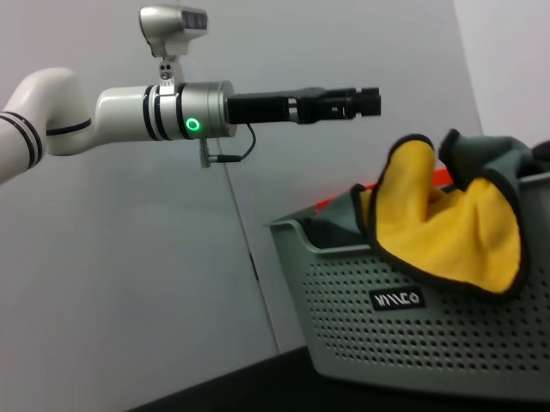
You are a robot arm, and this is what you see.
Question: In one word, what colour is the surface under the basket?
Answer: Black

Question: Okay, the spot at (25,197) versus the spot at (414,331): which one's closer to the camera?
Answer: spot at (414,331)

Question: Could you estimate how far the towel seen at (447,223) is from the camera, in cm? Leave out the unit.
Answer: 43.6

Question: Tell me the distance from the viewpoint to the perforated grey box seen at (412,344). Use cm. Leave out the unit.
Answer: 49.4

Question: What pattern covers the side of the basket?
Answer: Rows of small holes

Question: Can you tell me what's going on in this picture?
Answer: A white robot arm with a black tool on its end reaches toward a grey basket with yellow and grey cloths hanging over its rim.

